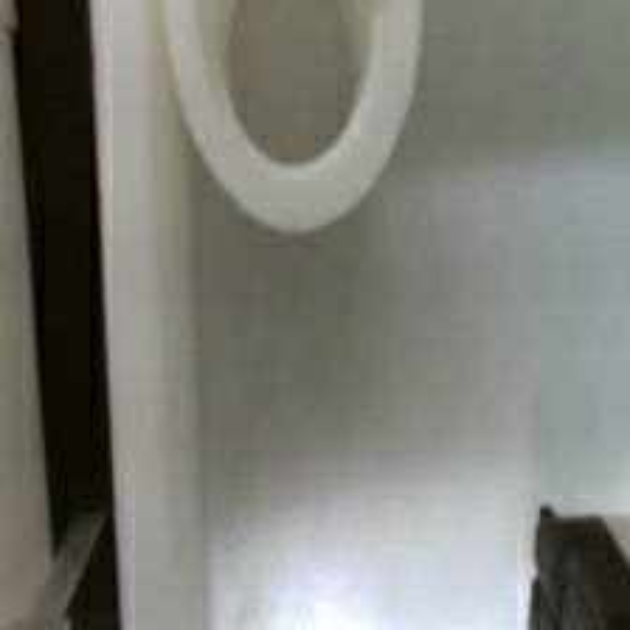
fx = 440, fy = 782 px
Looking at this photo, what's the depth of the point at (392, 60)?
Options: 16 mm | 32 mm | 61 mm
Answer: 61 mm
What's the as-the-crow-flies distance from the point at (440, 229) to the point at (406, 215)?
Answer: 7 mm
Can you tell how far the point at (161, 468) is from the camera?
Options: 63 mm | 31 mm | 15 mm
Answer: 63 mm
